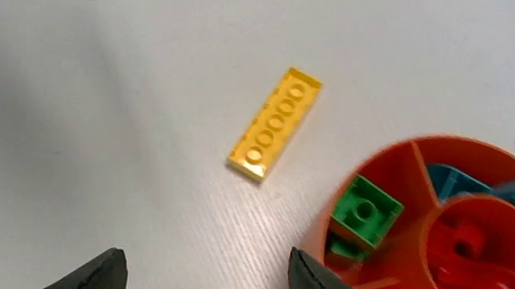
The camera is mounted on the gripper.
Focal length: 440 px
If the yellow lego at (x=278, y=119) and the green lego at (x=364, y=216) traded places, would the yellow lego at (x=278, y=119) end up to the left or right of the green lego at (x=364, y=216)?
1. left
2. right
2.
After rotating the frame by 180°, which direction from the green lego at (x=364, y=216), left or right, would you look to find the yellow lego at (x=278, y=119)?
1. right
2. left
1.
